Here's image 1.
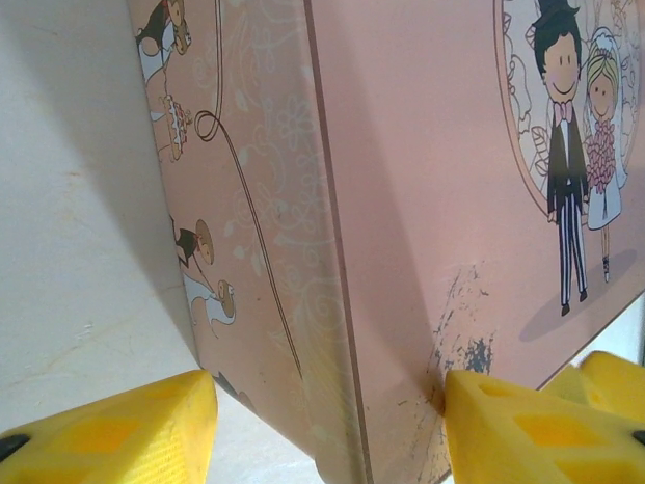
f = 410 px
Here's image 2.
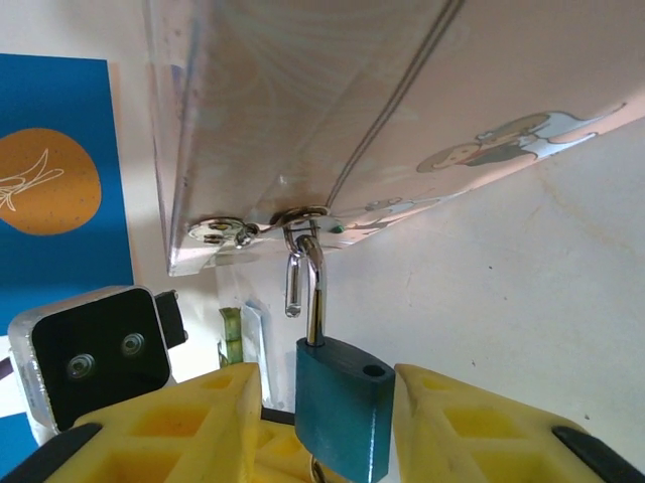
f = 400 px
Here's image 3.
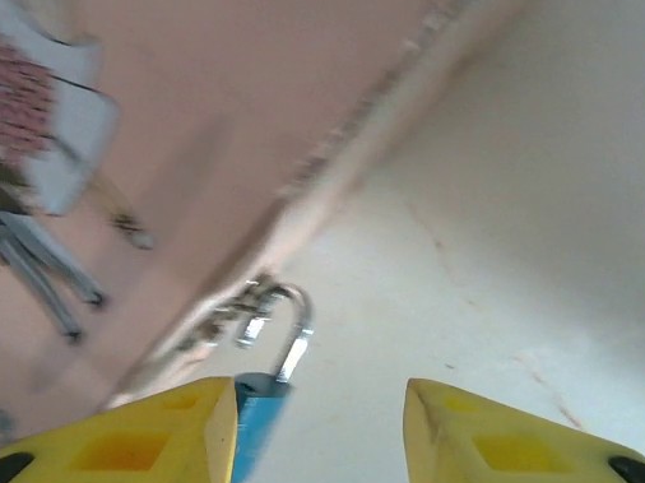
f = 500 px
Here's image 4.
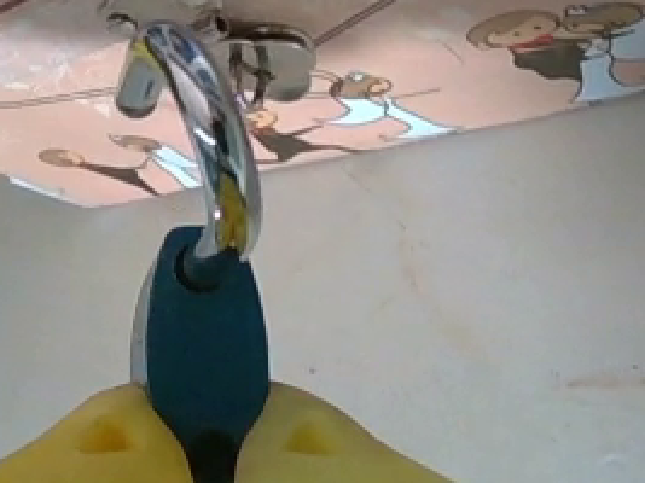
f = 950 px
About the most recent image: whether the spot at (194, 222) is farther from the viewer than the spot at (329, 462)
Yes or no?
yes
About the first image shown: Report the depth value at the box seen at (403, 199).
roughly 8.0 cm
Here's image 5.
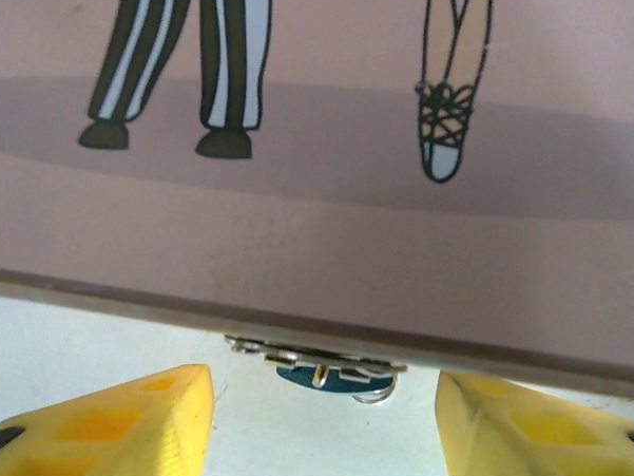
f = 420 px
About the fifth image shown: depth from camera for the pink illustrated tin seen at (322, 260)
roughly 4.5 cm
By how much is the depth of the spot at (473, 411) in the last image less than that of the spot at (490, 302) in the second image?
4.4 cm
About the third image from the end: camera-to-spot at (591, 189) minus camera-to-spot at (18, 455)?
roughly 9.1 cm
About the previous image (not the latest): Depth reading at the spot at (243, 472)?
roughly 7.8 cm
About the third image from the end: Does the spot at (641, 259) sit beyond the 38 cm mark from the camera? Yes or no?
no
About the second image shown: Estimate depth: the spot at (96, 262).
roughly 63.4 cm
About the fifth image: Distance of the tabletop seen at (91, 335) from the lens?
roughly 13.8 cm
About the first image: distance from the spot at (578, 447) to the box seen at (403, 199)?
roughly 4.9 cm
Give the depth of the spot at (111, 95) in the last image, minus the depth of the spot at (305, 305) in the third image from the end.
-15.1 cm
